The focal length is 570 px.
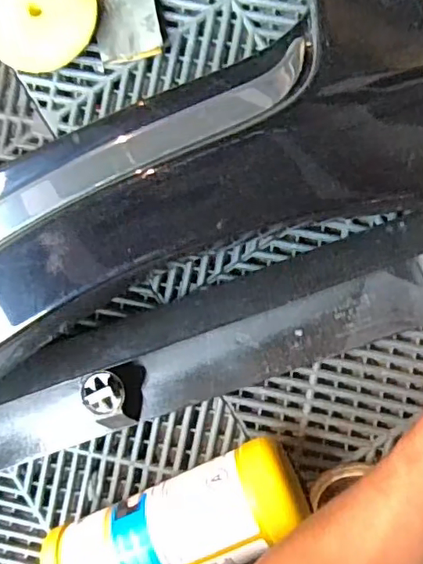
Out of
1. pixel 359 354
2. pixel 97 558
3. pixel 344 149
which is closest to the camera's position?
pixel 344 149

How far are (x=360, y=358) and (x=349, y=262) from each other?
95 mm

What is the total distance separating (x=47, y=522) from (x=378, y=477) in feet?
1.125

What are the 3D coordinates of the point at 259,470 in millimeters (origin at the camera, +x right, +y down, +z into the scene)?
(37, 143, 433)

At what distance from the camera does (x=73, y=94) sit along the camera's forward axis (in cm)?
51.8

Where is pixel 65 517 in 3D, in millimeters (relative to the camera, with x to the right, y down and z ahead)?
(-131, 212, 522)

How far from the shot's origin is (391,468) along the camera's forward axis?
302 millimetres

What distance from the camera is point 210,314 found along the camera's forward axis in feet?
1.553

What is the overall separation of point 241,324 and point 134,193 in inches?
6.95

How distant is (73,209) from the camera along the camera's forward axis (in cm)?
37.0

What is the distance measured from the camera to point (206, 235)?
37.3 cm

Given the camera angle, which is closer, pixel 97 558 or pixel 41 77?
pixel 97 558

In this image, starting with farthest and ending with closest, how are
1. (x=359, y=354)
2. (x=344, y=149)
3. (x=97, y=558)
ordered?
(x=359, y=354)
(x=97, y=558)
(x=344, y=149)

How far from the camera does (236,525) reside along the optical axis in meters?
0.429

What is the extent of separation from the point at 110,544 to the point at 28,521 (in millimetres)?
126

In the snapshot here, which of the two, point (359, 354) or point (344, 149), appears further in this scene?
point (359, 354)

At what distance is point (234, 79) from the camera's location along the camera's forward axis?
0.396 meters

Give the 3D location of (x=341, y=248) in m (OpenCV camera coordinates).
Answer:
(0.106, -0.028, 0.460)

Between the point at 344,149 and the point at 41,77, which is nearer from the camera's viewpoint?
the point at 344,149

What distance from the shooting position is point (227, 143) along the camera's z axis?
1.199ft

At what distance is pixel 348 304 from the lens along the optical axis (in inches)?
19.01

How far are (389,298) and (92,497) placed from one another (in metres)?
0.317

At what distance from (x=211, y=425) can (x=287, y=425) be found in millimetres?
68
